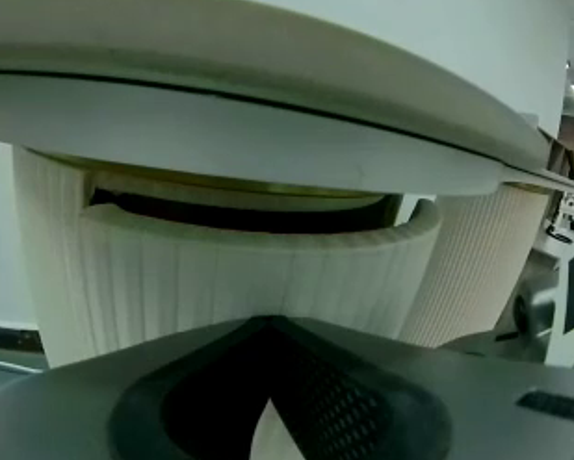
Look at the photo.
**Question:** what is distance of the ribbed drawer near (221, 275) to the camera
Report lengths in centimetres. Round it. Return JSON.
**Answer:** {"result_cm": 11}

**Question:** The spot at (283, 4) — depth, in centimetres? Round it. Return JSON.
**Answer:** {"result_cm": 54}

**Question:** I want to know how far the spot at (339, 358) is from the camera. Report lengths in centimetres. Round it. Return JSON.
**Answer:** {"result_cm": 8}

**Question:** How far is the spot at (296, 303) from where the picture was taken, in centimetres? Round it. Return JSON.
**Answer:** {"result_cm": 12}

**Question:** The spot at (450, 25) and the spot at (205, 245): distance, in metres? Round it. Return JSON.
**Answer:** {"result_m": 1.15}

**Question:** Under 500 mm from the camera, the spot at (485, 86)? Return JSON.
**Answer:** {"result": false}

